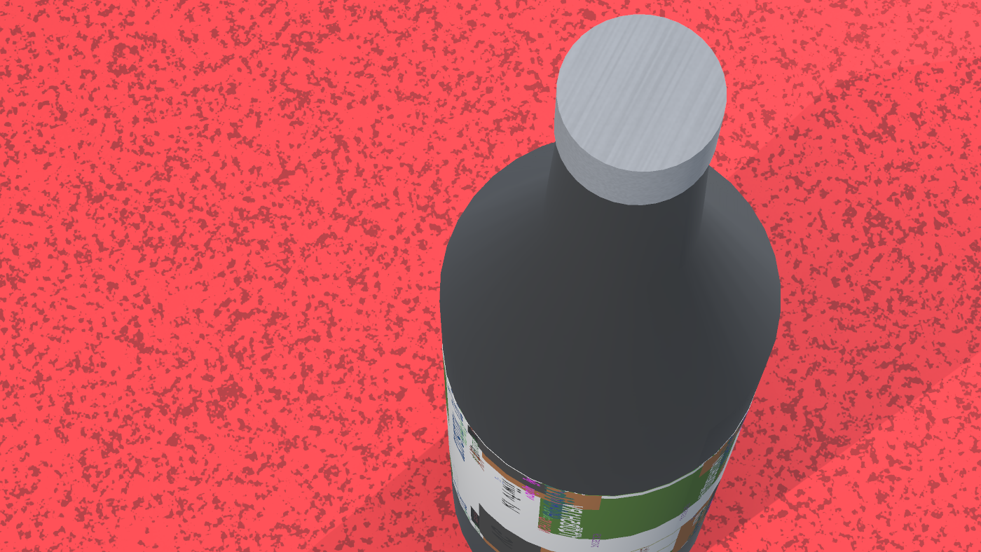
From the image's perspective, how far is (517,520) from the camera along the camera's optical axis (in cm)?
59.6

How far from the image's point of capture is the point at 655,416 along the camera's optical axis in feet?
1.65

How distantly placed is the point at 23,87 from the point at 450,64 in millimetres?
135

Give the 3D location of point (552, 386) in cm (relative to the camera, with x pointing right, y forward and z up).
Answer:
(1.3, 49.7, -2.3)

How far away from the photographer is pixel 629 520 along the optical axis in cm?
57.4

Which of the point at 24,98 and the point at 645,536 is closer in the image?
the point at 645,536

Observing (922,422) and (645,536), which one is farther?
(922,422)

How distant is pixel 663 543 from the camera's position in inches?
24.50

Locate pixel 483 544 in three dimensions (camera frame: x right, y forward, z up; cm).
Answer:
(-0.2, 66.2, -7.6)

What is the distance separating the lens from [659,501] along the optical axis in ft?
1.84

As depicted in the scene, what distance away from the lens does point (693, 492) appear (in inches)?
22.72

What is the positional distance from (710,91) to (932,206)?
32.9cm

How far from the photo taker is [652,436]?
50.7 centimetres

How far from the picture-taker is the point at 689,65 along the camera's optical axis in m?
0.41

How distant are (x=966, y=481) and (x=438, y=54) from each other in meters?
0.21

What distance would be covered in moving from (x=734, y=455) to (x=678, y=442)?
0.639ft

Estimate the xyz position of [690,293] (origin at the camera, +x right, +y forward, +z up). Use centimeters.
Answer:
(4.1, 47.9, -0.4)

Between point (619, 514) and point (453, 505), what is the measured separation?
139 millimetres

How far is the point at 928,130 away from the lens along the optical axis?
73.5 centimetres

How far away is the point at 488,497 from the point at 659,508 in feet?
0.16
